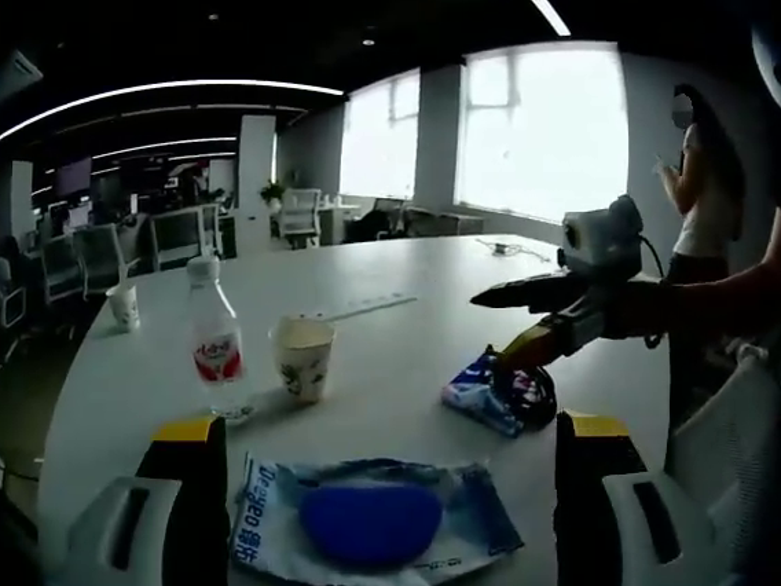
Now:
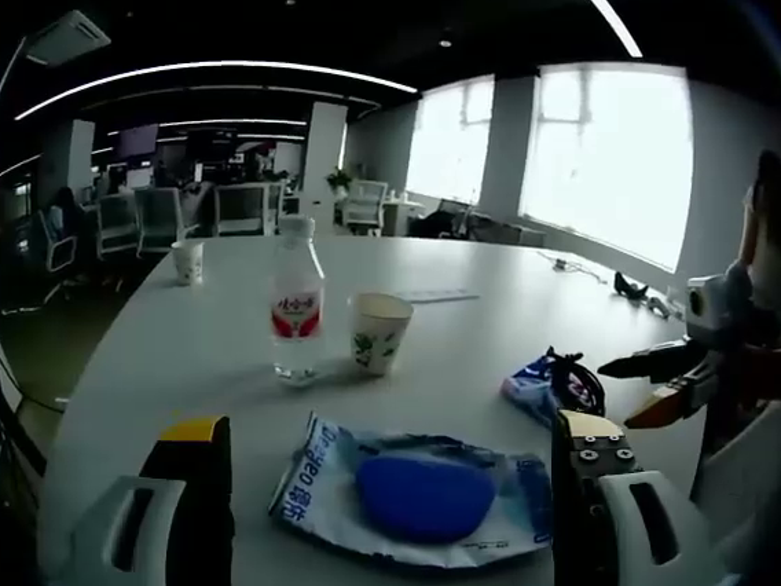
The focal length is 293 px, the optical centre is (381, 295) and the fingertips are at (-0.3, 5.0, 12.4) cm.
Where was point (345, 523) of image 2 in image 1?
[296, 559]
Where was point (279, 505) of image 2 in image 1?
[232, 548]
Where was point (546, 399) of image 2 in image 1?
[488, 402]
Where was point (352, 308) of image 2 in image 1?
[274, 341]
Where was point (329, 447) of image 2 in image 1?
[269, 486]
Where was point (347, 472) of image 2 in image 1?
[291, 508]
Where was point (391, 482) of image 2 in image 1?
[334, 513]
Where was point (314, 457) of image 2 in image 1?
[255, 498]
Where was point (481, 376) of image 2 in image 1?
[421, 385]
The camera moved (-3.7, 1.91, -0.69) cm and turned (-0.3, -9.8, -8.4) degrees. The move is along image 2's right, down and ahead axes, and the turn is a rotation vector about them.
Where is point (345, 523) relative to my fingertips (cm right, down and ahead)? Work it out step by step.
Match in image 1: (296, 559)
Lens distortion: too large to triangulate
Depth by eye ~ 15.2 cm
Right of the camera ~ -2.4 cm
Down from the camera ~ 15.3 cm
Offset = (right, down, depth) - fingertips = (-2.4, 15.3, 15.2) - (-0.3, 5.0, 12.4) = (-2.1, 10.3, 2.8) cm
Between the fingers? no
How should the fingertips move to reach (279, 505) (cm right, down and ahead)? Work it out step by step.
Match in image 1: (232, 548)
Lens distortion: too large to triangulate
Depth by eye ~ 15.2 cm
Right of the camera ~ -6.9 cm
Down from the camera ~ 14.2 cm
Offset = (right, down, depth) - fingertips = (-6.9, 14.2, 15.2) - (-0.3, 5.0, 12.4) = (-6.6, 9.2, 2.8) cm
Between the fingers? no
